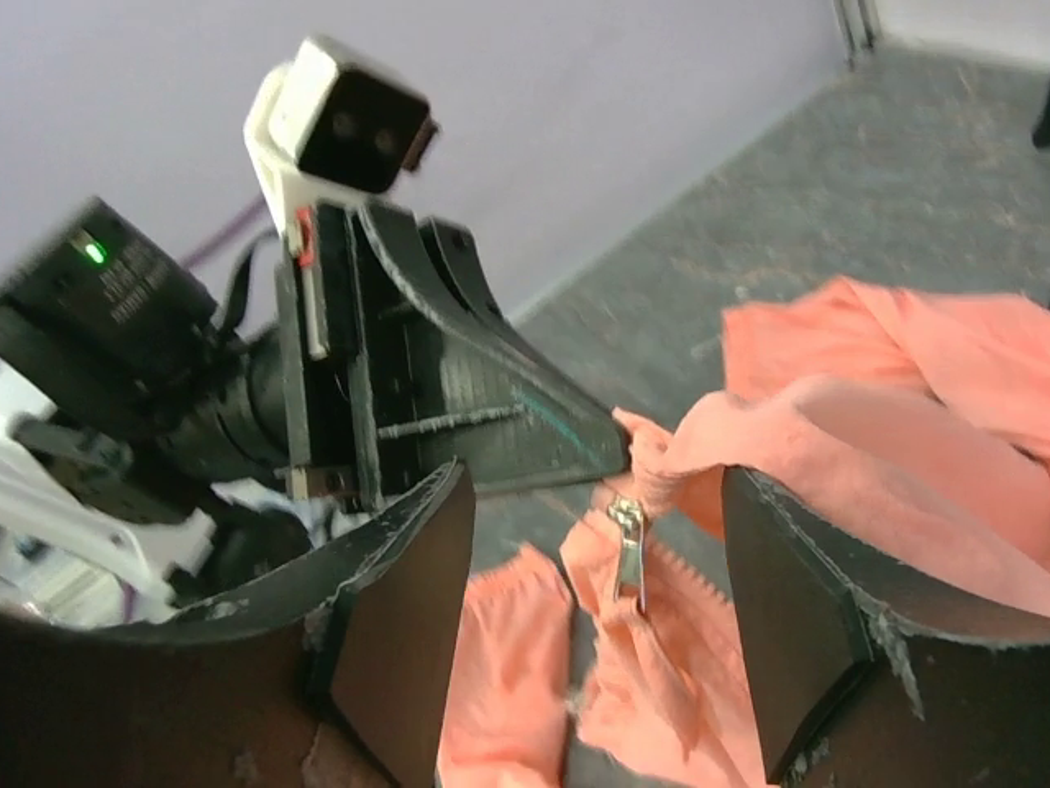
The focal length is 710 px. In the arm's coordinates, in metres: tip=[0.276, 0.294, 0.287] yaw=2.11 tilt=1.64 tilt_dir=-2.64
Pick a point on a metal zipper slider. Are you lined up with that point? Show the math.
Metal zipper slider: at (625, 509)
Spot straight below the gripper: (705, 612)
Error right in the picture: about -0.011 m
Error up in the picture: about 0.021 m
Picture right, in the arm's axes = (cos(yaw), sin(yaw)) = (cos(2.11), sin(2.11)) = (-0.513, 0.858)
Picture up, in the arm's axes = (-sin(yaw), cos(yaw)) = (-0.858, -0.513)
Move = error right * picture right + error up * picture up = -0.011 * (-0.513, 0.858) + 0.021 * (-0.858, -0.513) = (-0.012, -0.020) m
Target = tip + move = (0.276, 0.294) + (-0.012, -0.020) = (0.264, 0.274) m
Length of the move = sqrt((-0.012)^2 + (-0.020)^2) = 0.023 m
Lined up (within 0.02 m)? 0.023 >= 0.02, so no
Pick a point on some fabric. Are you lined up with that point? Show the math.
Fabric: at (963, 370)
Spot straight below the gripper: (705, 612)
Error right in the picture: about 0.119 m
Error up in the picture: about 0.204 m
Picture right, in the arm's axes = (cos(yaw), sin(yaw)) = (cos(2.11), sin(2.11)) = (-0.513, 0.858)
Picture up, in the arm's axes = (-sin(yaw), cos(yaw)) = (-0.858, -0.513)
Move = error right * picture right + error up * picture up = 0.119 * (-0.513, 0.858) + 0.204 * (-0.858, -0.513) = (-0.236, -0.003) m
Target = tip + move = (0.276, 0.294) + (-0.236, -0.003) = (0.040, 0.291) m
Length of the move = sqrt((-0.236)^2 + (-0.003)^2) = 0.236 m
Lined up (within 0.02 m)? 0.236 >= 0.02, so no
